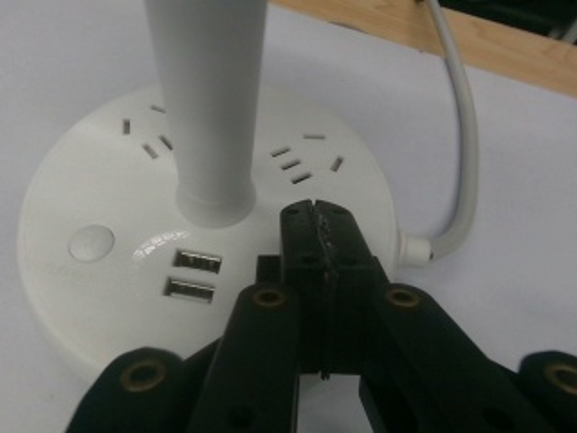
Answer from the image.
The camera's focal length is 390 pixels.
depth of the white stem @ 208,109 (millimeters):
83
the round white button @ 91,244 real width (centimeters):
1.2
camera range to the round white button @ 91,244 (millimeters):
110
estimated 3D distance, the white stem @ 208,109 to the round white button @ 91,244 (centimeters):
5.6
